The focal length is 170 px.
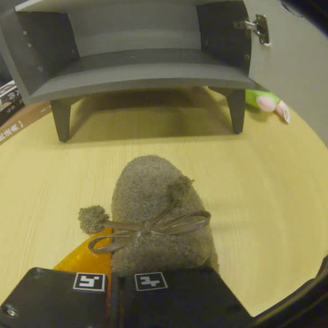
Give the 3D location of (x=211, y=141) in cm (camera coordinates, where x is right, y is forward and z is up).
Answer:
(9.1, 31.4, 4.7)

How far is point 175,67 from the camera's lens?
0.789ft

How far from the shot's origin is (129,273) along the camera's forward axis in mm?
73

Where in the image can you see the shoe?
(153, 216)

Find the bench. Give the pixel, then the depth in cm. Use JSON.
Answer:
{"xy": [12, 204], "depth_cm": 18.1}

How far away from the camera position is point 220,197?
0.226 meters

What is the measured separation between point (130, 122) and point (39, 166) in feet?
0.685

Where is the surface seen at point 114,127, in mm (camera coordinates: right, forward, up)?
(-98, 331, 84)

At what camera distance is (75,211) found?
0.638 ft

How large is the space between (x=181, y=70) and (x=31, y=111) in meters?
0.381

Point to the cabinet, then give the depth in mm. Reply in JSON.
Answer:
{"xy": [135, 71], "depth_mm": 227}

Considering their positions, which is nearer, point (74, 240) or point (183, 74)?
point (74, 240)

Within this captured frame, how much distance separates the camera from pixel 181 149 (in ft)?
0.964

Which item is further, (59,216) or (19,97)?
(19,97)

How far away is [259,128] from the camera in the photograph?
0.359 m

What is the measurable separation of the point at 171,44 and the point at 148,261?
515 mm

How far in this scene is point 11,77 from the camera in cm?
43.4

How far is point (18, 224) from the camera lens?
16.2cm

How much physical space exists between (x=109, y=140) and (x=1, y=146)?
0.285 m

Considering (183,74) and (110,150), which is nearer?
(183,74)
